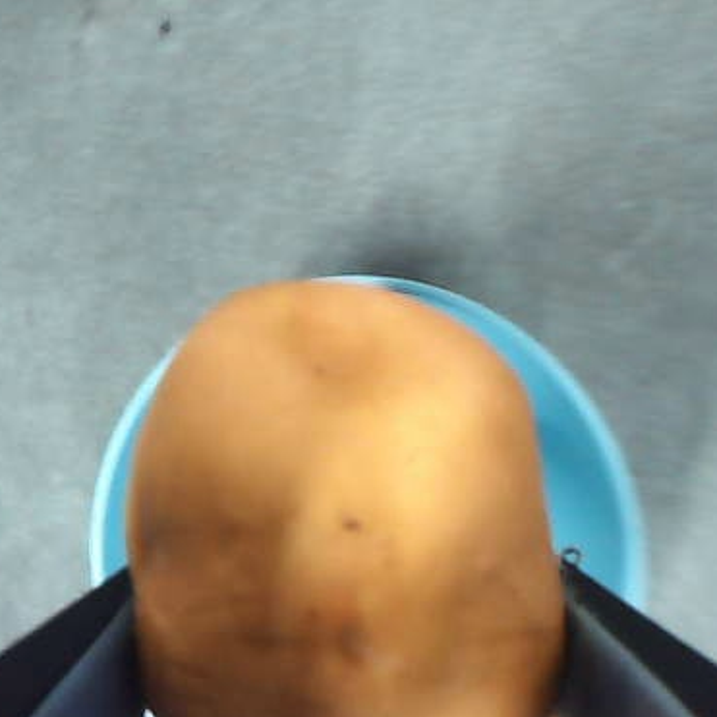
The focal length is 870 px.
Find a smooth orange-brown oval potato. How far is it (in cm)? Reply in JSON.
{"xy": [352, 603], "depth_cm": 9.0}
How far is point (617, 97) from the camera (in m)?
0.238
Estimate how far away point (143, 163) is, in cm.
26.1
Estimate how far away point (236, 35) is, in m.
0.256
